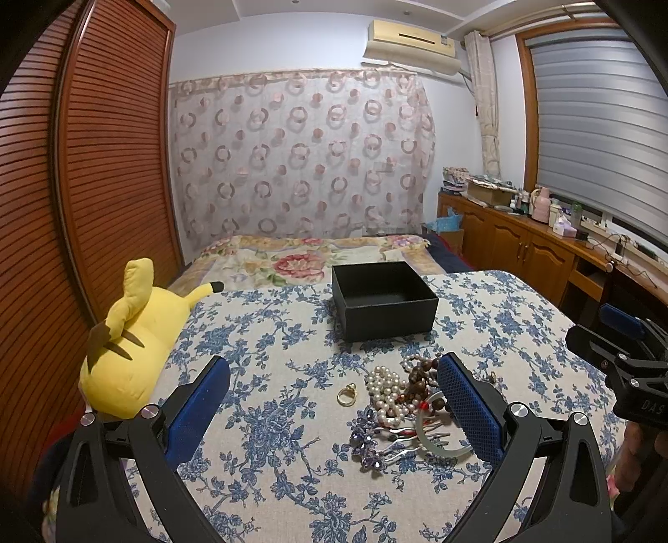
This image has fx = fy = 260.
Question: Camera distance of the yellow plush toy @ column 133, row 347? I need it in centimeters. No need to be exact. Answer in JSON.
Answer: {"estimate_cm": 43}

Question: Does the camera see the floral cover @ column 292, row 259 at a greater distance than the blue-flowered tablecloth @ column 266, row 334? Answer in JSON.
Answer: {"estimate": true}

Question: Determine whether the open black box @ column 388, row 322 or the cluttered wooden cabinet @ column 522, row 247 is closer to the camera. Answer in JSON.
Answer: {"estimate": "open black box"}

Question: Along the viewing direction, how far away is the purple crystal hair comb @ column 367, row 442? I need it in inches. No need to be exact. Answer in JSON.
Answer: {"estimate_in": 8}

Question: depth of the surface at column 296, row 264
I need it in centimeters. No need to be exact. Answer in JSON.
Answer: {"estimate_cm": 127}

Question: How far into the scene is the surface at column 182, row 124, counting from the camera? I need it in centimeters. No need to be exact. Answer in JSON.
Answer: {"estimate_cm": 160}

